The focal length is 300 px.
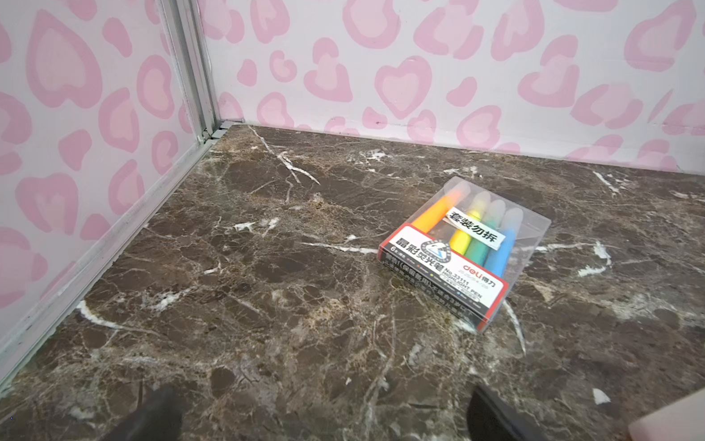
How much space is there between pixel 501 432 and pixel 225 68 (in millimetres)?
490

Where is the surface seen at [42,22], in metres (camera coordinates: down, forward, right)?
(-0.158, 0.233, -0.264)

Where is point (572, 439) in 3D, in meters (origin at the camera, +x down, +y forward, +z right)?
(0.118, 0.184, 0.125)

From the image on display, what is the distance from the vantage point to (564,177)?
387 millimetres

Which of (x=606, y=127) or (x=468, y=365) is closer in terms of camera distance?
(x=468, y=365)

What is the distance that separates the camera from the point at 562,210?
34.2 cm

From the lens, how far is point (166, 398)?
0.271 ft

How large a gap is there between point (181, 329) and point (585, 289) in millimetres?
319

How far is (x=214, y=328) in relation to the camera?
0.679 feet

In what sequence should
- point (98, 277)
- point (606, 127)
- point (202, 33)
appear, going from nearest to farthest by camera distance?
point (98, 277)
point (202, 33)
point (606, 127)

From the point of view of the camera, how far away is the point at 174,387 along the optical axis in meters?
0.176

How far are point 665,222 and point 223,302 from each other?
1.422ft

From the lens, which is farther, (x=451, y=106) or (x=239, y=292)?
(x=451, y=106)

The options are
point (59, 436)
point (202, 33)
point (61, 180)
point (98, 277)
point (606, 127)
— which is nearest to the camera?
point (59, 436)

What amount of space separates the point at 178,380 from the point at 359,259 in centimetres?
15.9

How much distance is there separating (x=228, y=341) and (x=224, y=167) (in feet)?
0.703

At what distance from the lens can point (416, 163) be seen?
38.9cm

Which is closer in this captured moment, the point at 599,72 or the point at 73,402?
the point at 73,402

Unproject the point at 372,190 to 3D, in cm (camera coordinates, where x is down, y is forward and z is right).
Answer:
(-3.0, 34.1, 2.0)

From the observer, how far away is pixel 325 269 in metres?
0.256

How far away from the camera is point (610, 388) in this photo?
8.21 inches

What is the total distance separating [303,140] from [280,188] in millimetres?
105

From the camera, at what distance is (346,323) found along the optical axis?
0.222 meters
